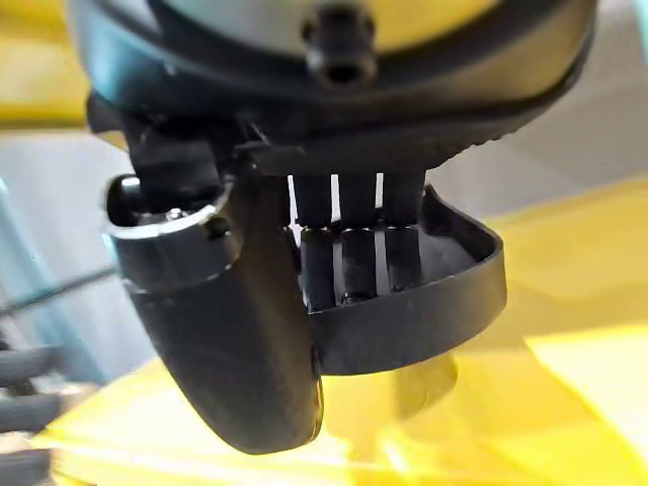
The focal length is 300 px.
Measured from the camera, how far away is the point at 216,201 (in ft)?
0.174

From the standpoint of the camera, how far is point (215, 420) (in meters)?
0.070

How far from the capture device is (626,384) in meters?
0.134

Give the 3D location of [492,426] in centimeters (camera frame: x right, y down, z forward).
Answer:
(7.8, 8.0, 14.2)

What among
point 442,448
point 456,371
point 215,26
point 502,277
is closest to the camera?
point 215,26

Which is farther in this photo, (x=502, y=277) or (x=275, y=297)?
(x=502, y=277)

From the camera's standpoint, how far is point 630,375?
0.451 ft

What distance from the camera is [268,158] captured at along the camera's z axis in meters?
0.062

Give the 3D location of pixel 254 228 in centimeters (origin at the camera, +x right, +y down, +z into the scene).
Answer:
(-1.3, -0.5, 5.8)

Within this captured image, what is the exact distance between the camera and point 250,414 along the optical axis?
0.229 feet

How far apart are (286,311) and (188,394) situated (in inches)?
1.06

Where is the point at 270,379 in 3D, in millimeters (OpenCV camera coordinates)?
(-11, 27, 67)

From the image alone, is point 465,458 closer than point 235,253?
No

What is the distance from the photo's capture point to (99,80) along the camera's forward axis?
2.02 inches

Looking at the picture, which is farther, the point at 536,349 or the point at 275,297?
the point at 536,349

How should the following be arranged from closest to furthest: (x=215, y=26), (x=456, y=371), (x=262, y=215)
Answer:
(x=215, y=26) < (x=262, y=215) < (x=456, y=371)

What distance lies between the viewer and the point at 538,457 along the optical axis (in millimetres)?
121

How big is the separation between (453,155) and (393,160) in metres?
0.015

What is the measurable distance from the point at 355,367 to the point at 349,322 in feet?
0.044

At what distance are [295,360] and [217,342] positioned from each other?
1.9 centimetres

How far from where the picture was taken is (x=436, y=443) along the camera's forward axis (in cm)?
14.4

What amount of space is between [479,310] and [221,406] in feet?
0.262

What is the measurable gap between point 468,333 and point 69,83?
337 millimetres
